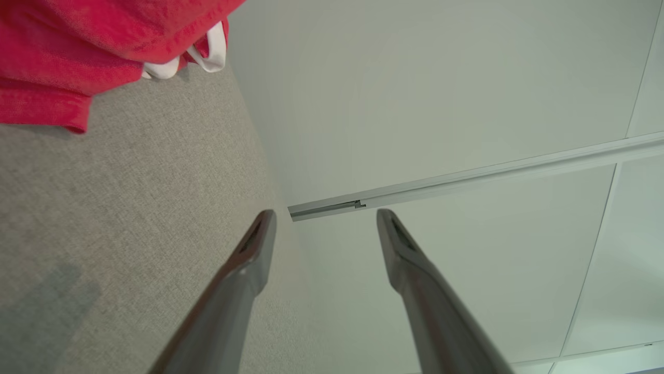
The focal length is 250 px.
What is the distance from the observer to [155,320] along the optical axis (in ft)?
0.52

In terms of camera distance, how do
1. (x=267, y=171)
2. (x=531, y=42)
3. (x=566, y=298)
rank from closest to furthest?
(x=267, y=171) → (x=531, y=42) → (x=566, y=298)

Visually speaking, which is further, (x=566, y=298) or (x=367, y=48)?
(x=566, y=298)

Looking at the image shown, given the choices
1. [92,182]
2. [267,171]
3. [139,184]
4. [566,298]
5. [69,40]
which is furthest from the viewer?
[566,298]

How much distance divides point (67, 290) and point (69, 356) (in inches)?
1.23

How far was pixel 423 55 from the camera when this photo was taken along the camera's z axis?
596 millimetres

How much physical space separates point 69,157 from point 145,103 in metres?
0.07

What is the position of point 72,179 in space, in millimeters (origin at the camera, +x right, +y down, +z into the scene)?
(-135, -10, 126)

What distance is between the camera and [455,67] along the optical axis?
1.989 ft

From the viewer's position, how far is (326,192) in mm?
797

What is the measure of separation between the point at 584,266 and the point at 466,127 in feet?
2.19

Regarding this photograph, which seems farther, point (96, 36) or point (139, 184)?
point (139, 184)

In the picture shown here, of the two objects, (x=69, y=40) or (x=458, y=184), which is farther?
(x=458, y=184)

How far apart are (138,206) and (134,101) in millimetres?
75

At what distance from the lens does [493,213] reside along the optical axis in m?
0.78

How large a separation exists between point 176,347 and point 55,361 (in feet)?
0.37

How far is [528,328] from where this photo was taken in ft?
3.36

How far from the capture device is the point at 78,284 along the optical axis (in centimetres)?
12.1

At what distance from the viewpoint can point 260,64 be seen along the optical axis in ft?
1.98

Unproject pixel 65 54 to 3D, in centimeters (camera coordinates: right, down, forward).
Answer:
(-12.2, -6.6, 10.8)

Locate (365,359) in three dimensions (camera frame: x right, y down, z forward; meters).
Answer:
(0.166, 0.786, 1.234)

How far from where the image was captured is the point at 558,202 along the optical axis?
2.386ft

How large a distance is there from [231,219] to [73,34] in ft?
0.60
